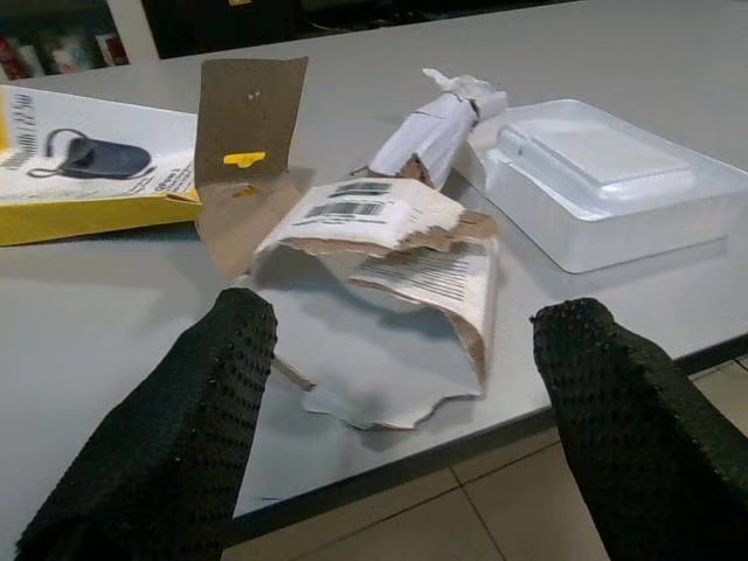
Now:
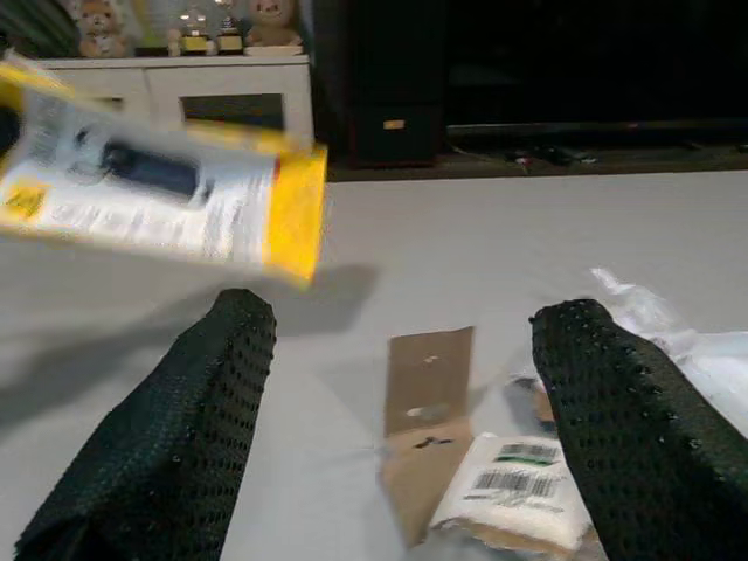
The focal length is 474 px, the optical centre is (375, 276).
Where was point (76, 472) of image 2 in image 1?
on the gripper
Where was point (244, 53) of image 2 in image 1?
out of view
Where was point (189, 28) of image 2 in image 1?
out of view
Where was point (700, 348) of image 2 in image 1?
[519, 115]
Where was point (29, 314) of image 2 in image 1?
out of view
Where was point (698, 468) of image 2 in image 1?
on the gripper
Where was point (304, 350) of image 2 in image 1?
hidden
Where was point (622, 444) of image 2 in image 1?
on the gripper
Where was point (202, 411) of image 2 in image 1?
on the gripper
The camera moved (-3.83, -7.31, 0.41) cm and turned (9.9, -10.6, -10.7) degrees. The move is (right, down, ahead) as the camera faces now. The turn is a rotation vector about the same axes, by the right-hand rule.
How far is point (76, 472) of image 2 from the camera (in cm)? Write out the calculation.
Same point in image 1: it moves with the camera, so can't triangulate
Estimated depth ≈ 5.7 cm
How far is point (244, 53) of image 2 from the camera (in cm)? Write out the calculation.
Same point in image 1: out of view, so can't triangulate
Estimated depth ≈ 114.4 cm
